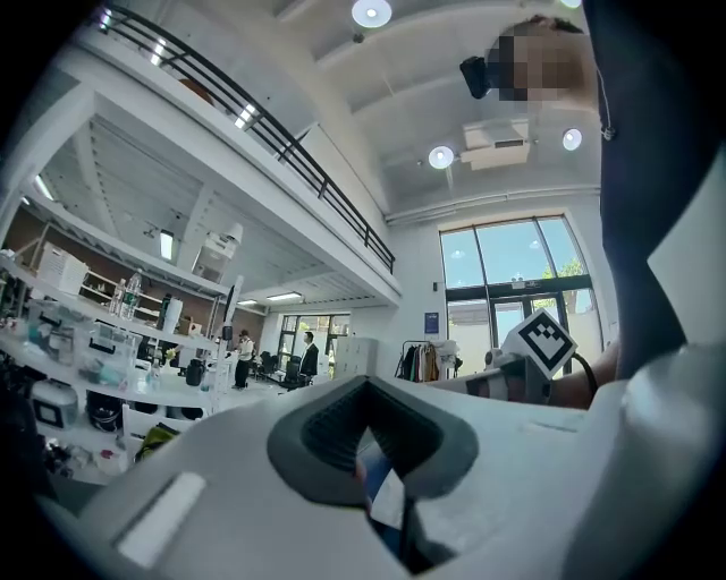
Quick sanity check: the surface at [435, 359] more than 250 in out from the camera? No
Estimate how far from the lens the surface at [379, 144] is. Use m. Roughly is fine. 3.26 m
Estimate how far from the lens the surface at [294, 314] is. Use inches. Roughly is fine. 219 in
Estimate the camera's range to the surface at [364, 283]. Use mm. 2781 mm
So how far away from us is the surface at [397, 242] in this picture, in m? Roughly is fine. 4.57 m
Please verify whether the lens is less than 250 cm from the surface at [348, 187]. No
